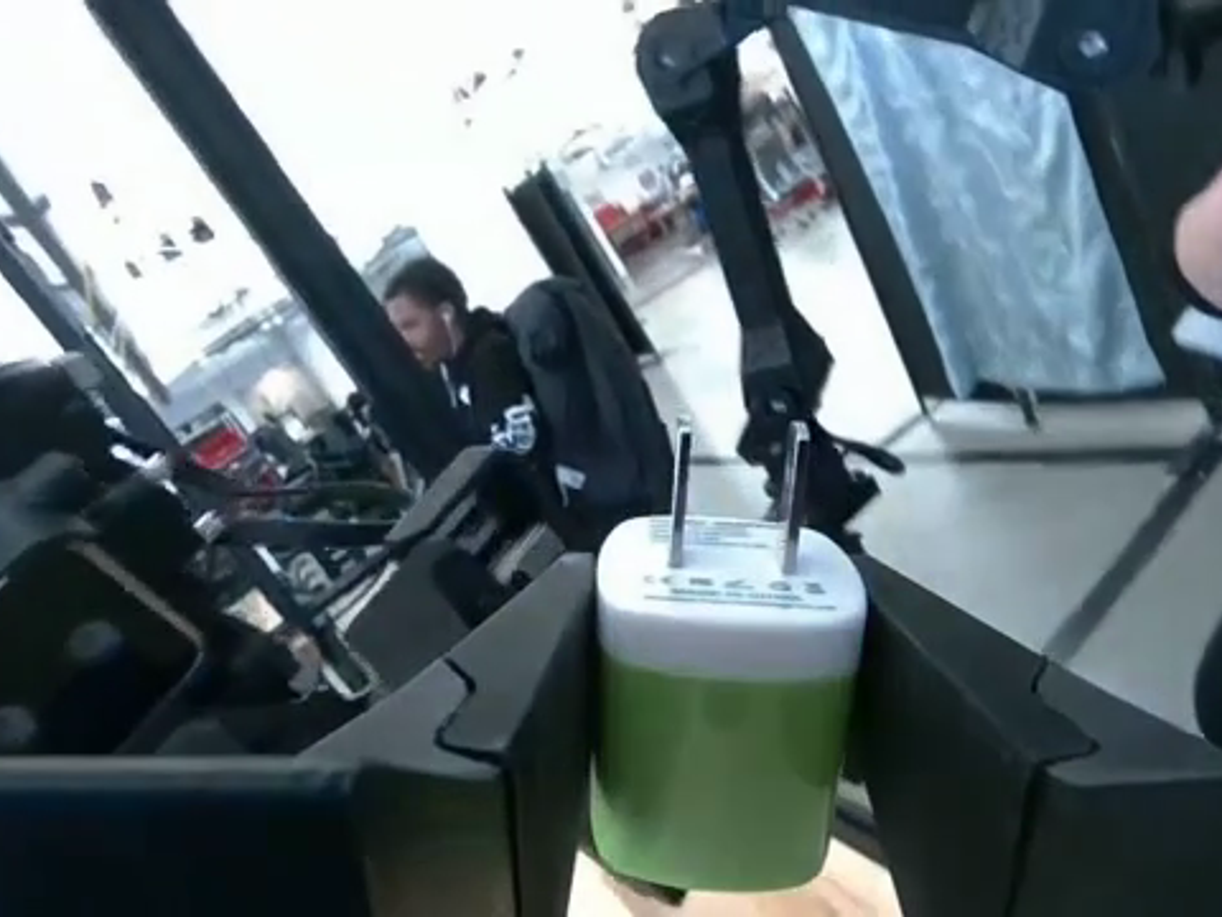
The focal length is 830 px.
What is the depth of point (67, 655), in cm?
14.5
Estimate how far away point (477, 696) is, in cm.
6.8
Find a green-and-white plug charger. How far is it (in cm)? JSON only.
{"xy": [726, 668], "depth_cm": 8.8}
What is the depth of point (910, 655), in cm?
7.9
